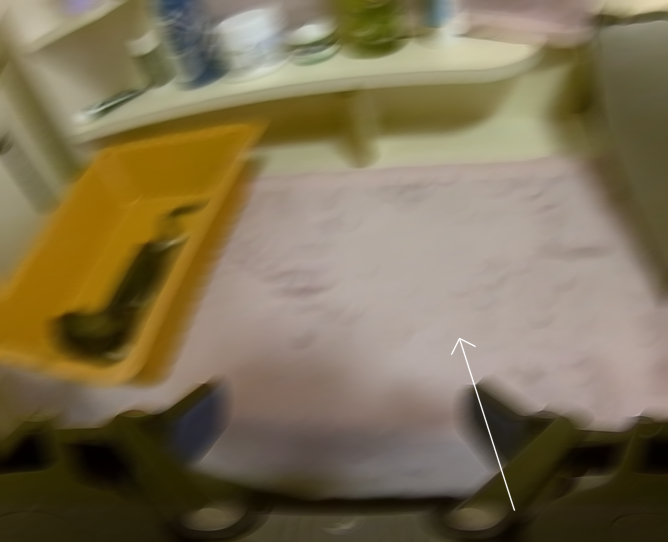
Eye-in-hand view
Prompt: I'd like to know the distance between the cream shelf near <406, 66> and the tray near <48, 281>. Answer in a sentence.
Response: A straight line from the cream shelf near <406, 66> to the tray near <48, 281> would be 386 millimeters long.

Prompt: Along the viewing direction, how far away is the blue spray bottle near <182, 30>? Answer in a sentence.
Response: The blue spray bottle near <182, 30> sits 373 millimeters from the camera.

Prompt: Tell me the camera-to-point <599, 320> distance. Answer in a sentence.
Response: The estimated depth of point <599, 320> from the camera is 260 millimeters.

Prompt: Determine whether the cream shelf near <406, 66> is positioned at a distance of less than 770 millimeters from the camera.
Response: yep

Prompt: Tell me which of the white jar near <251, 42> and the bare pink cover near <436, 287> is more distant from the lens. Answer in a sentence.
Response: Between the white jar near <251, 42> and the bare pink cover near <436, 287>, the object deeper in the scene is the white jar.

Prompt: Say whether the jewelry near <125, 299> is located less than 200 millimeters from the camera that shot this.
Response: nope

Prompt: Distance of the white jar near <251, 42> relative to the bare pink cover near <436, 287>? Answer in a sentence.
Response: The 3D distance between the bare pink cover near <436, 287> and the white jar near <251, 42> comes to 273 millimeters.

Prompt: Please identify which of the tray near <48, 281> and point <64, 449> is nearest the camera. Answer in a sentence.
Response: Depth-wise, of the tray near <48, 281> and point <64, 449>, the nearer is point <64, 449>.

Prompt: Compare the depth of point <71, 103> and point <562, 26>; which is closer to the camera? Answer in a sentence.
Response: Depth-wise, of point <71, 103> and point <562, 26>, the nearer is point <562, 26>.

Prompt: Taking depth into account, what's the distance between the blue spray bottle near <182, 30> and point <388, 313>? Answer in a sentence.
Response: distance from the blue spray bottle near <182, 30> to point <388, 313> is roughly 329 millimeters

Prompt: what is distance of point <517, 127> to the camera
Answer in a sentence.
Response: From where the picture was taken, point <517, 127> is about 428 millimeters away.

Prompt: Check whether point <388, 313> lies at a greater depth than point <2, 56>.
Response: nope

